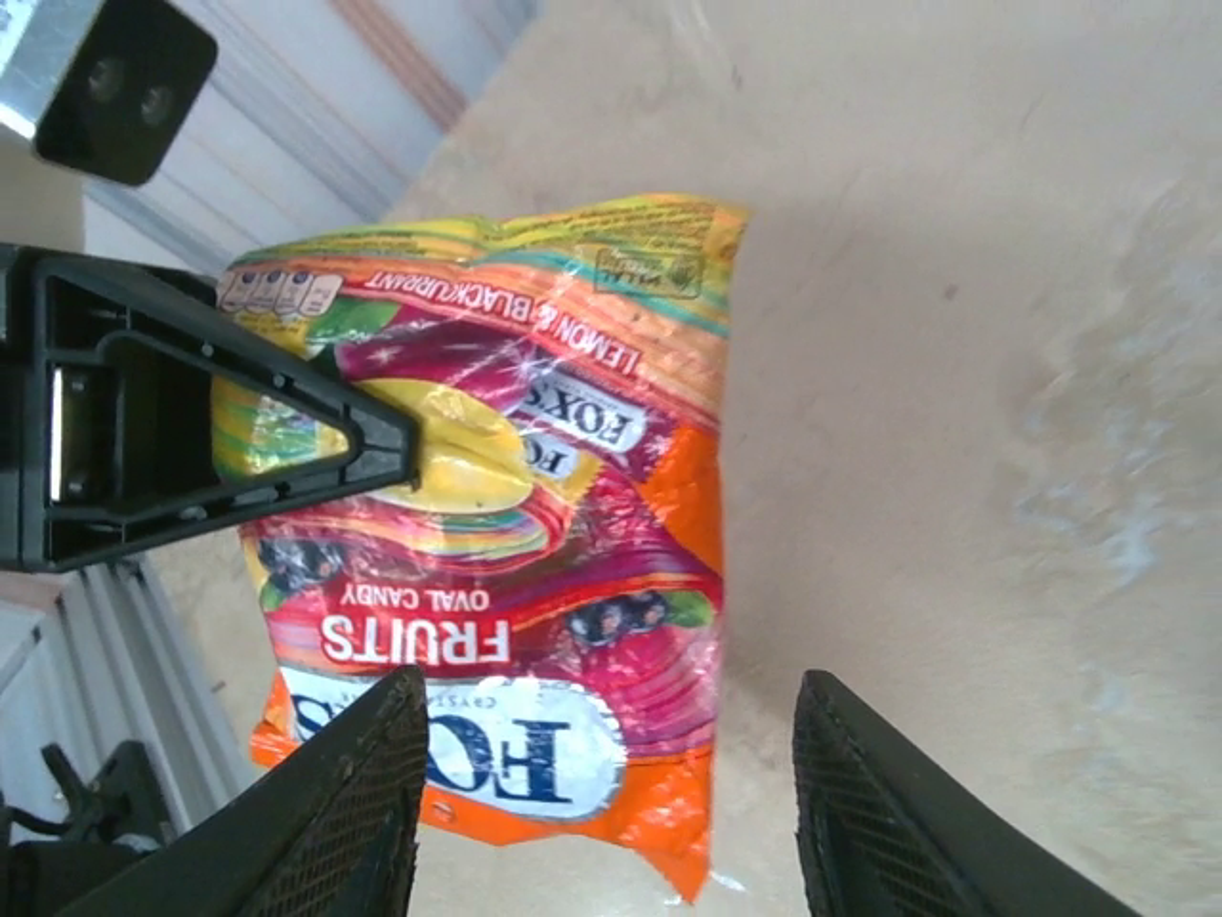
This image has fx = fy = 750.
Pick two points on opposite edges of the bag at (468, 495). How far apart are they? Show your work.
Real span ≈ 14.8 cm
Endpoints: (450, 828), (484, 221)
Span in pixels = √((484 - 450)² + (828 - 221)²) = 608 px
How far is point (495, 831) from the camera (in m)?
0.183
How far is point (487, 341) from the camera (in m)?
0.157
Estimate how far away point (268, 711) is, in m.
0.206
